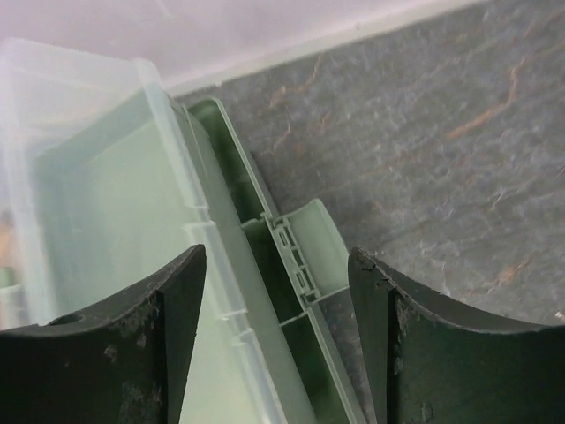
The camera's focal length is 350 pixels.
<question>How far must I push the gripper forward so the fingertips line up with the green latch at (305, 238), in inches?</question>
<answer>Around 4.4in to go.</answer>
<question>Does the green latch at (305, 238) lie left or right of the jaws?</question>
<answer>Right.</answer>
